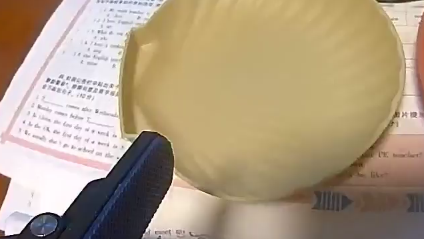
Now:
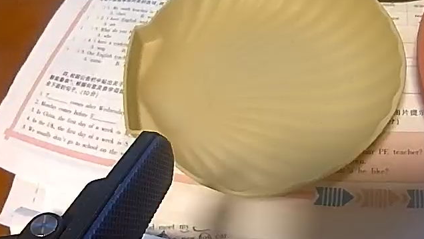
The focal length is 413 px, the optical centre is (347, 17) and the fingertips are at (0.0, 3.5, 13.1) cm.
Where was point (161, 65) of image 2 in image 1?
[157, 68]
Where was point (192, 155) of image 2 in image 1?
[188, 160]
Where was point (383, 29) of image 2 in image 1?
[382, 30]
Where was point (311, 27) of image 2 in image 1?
[310, 28]
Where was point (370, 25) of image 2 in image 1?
[369, 26]
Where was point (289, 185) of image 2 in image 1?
[288, 190]
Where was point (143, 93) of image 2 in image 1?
[138, 96]
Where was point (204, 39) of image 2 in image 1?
[201, 41]
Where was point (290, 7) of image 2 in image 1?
[288, 8]
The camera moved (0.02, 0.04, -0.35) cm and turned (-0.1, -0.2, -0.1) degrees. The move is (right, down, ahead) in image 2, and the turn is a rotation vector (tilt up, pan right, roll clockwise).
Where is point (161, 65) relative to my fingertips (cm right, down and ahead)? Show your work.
In image 1: (157, 68)
Lens distortion: too large to triangulate
Estimated depth ≈ 21.1 cm
Right of the camera ≈ -10.3 cm
Down from the camera ≈ 2.7 cm
Offset = (right, down, depth) - fingertips = (-10.3, 2.7, 21.1) - (0.0, 3.5, 13.1) = (-10.3, -0.8, 8.0) cm
Between the fingers? no
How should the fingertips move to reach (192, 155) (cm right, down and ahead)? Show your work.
In image 1: (188, 160)
Lens distortion: too large to triangulate
Estimated depth ≈ 17.2 cm
Right of the camera ≈ -7.1 cm
Down from the camera ≈ 6.3 cm
Offset = (right, down, depth) - fingertips = (-7.1, 6.3, 17.2) - (0.0, 3.5, 13.1) = (-7.1, 2.8, 4.1) cm
Between the fingers? no
